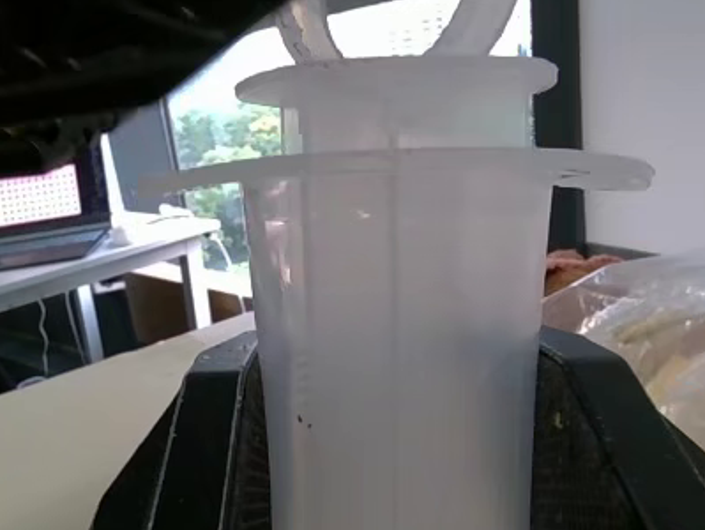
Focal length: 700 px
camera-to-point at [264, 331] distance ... 3.2in
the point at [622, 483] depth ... 2.5in
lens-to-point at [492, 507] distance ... 3.1in
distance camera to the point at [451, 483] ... 3.1in
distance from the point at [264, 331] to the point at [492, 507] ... 1.3in
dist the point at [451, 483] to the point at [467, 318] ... 0.7in
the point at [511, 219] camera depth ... 2.9in
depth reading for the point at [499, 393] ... 3.1in
